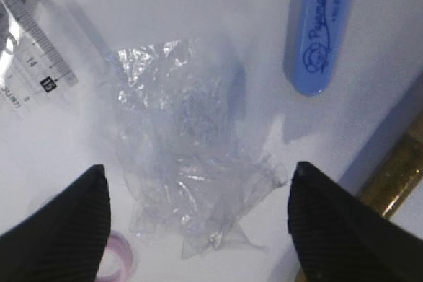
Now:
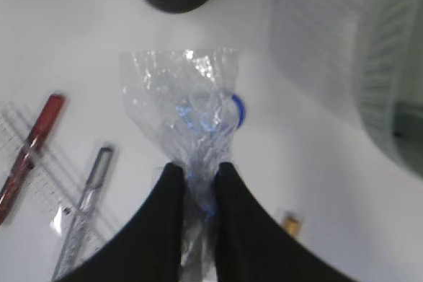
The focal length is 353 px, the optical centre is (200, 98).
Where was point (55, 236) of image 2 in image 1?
out of view
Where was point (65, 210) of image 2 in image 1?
out of view
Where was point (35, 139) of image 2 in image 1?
out of view
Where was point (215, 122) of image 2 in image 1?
moved
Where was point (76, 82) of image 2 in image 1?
out of view
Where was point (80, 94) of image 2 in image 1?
out of view
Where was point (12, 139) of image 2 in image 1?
out of view
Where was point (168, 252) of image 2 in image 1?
on the gripper
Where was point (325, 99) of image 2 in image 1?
out of view
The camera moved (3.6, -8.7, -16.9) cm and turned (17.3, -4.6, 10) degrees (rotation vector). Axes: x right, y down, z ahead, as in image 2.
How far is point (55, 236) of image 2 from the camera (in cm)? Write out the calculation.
In image 1: out of view, so can't triangulate
Estimated depth ≈ 32.3 cm
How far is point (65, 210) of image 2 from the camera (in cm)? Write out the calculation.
In image 1: out of view, so can't triangulate
Estimated depth ≈ 31.4 cm
